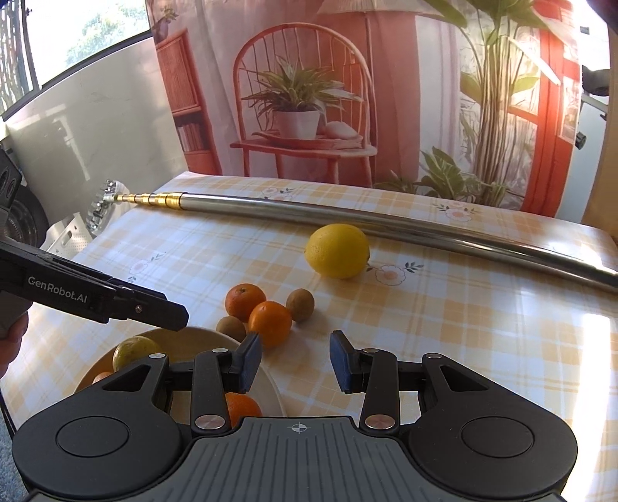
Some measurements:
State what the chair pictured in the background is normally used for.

A chair is normally used for sitting on.

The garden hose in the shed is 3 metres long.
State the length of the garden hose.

3 metres

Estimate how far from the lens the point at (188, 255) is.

That's 14.1 in.

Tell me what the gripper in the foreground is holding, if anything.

Nothing, its jaws are empty.

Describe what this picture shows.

A black gripper faces a table with a checked cloth, where round fruits sit on and beside a dish, with a metal pole, another black device and a scene of a red chair and plants behind.

